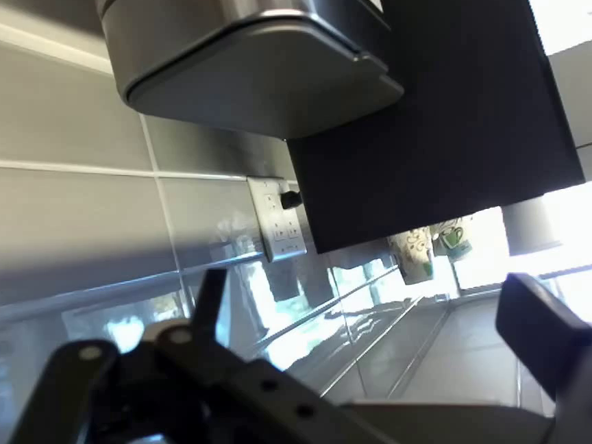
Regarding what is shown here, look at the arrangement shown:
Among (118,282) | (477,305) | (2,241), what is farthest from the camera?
(477,305)

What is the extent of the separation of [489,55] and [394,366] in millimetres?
785

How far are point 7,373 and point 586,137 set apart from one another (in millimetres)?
502

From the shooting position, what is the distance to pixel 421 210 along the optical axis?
0.456m

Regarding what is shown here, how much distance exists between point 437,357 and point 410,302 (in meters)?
0.155

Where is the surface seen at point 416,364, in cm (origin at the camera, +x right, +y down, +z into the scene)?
(29.0, 34.4, 122.5)

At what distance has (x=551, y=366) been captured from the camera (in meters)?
0.134

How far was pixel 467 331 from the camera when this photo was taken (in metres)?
1.502

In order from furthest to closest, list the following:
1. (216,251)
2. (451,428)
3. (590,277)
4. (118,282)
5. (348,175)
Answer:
(590,277) > (216,251) > (348,175) > (118,282) > (451,428)

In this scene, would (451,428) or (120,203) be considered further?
(120,203)

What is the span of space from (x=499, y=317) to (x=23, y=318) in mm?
308

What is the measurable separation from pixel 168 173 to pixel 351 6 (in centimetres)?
27.7

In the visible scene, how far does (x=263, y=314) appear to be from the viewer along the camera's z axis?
640mm

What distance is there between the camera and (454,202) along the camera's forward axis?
0.443 m

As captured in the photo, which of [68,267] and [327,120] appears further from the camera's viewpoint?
[327,120]

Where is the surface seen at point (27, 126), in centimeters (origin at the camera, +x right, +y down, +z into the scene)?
(-20.3, -7.2, 37.0)

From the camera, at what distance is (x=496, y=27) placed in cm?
41.3

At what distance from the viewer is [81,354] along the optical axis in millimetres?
102

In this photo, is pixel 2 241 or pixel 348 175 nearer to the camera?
pixel 2 241

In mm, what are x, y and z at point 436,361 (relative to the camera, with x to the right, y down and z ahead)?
(349, 349, 1271)

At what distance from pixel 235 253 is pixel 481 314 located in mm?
1293

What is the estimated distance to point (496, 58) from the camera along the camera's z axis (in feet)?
1.364

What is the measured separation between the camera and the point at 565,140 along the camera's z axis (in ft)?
1.334
